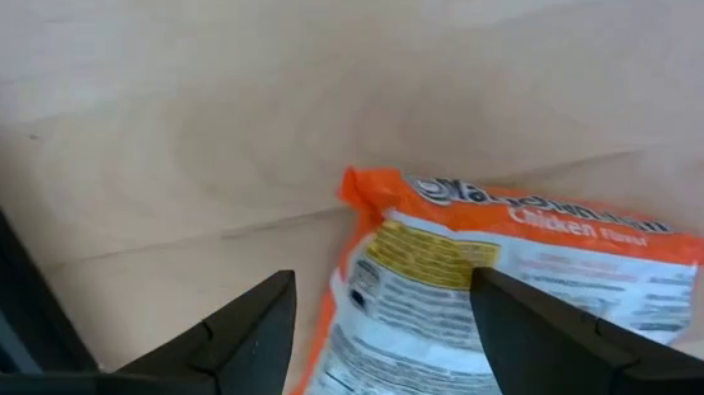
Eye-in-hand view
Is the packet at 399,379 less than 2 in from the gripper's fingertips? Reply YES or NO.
YES

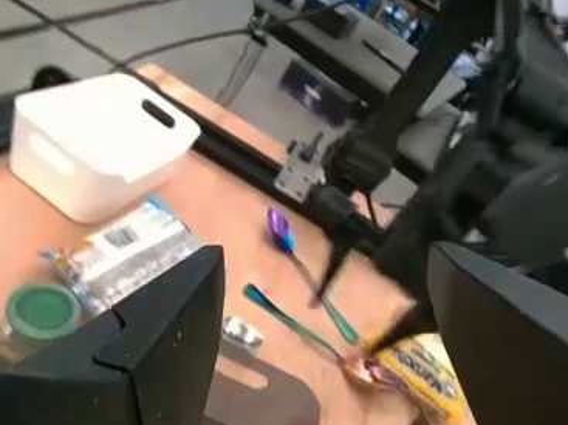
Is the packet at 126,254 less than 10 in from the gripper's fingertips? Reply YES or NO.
NO

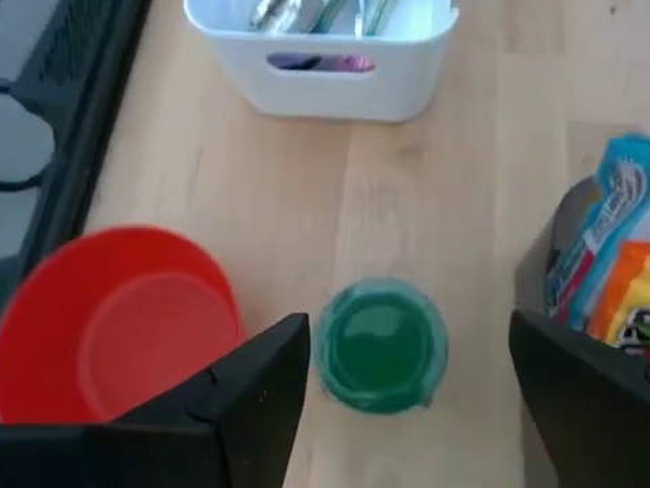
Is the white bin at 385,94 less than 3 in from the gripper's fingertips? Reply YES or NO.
NO

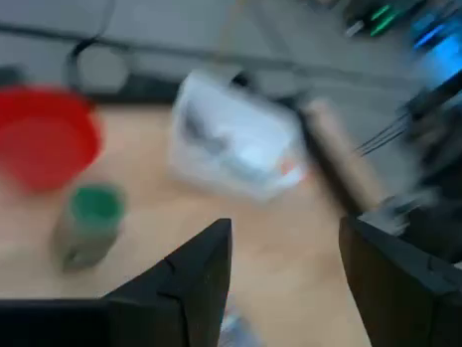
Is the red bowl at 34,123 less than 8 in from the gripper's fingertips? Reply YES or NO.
NO

